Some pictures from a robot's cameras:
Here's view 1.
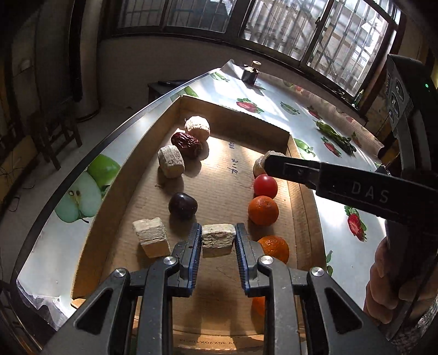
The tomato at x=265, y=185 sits nineteen centimetres from the camera.
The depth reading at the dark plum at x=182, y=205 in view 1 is fifteen centimetres.
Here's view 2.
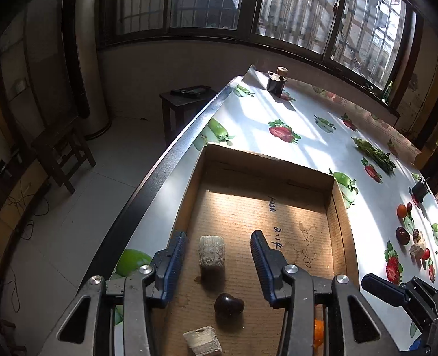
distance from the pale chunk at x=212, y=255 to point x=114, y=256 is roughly eleven centimetres
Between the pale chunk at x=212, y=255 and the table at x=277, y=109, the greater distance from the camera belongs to the table.
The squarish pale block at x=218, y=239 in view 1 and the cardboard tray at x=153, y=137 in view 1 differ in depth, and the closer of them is the squarish pale block.
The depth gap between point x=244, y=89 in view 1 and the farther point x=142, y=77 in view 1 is seventy-four centimetres.
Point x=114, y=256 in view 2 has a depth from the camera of fifteen centimetres.
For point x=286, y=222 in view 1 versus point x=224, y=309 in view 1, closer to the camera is point x=224, y=309 in view 1.
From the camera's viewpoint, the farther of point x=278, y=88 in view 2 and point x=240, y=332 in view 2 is point x=278, y=88 in view 2.
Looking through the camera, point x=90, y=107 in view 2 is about one hundred twenty-one centimetres away.
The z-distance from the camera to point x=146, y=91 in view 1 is one hundred thirty-four centimetres.
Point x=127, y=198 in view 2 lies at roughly one hundred five centimetres from the camera.
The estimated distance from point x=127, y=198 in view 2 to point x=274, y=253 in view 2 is one hundred fifteen centimetres.
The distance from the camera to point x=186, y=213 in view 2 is eighteen centimetres.
